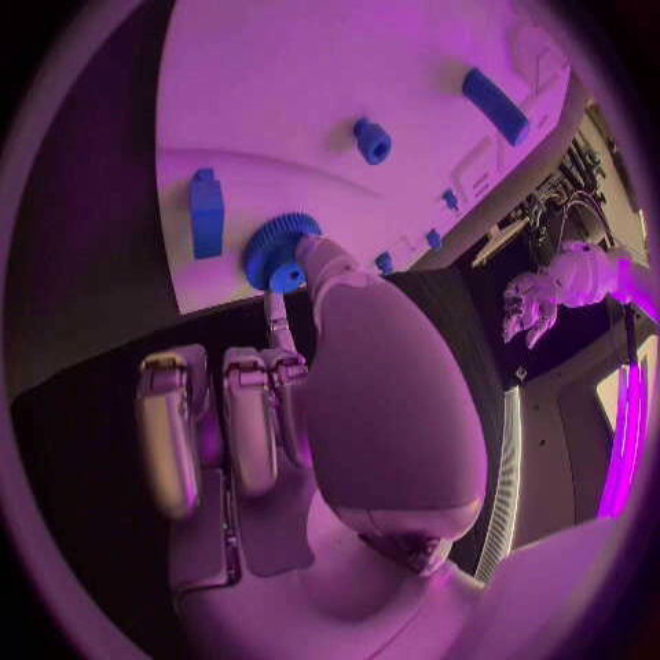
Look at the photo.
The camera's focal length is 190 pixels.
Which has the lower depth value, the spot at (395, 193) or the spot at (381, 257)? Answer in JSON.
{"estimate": "spot at (395, 193)"}
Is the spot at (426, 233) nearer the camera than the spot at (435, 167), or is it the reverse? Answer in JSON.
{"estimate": "spot at (435, 167)"}
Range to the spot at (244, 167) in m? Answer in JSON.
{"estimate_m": 0.066}
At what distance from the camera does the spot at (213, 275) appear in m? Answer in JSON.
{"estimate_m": 0.113}
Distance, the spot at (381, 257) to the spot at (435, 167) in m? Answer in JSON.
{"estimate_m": 0.120}
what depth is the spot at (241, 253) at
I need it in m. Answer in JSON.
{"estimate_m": 0.114}
